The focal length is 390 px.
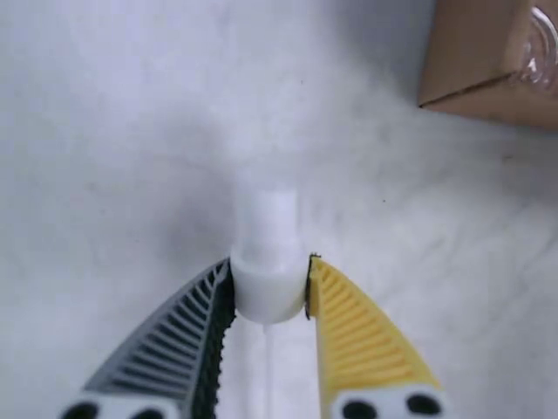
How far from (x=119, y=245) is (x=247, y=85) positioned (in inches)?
2.81

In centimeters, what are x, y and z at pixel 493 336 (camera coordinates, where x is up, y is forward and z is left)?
(-4.8, 15.0, -8.1)

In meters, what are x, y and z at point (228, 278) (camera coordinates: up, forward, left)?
(-0.021, 0.119, 0.015)

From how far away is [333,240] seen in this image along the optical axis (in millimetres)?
143

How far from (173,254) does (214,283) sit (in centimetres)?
3.3

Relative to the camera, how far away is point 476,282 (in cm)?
14.8

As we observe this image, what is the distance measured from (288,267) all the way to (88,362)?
8.5cm

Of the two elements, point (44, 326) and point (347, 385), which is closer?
point (347, 385)

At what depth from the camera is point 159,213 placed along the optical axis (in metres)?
0.14

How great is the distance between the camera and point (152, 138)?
0.445 feet

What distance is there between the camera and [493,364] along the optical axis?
15.1 centimetres

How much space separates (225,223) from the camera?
14.0cm

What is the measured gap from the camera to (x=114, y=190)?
13.6cm

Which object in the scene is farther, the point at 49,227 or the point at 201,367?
the point at 49,227

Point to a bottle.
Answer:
[542,44]

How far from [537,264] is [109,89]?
16.7 cm

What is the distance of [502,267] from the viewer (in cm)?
14.8

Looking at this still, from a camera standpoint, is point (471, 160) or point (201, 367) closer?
point (201, 367)
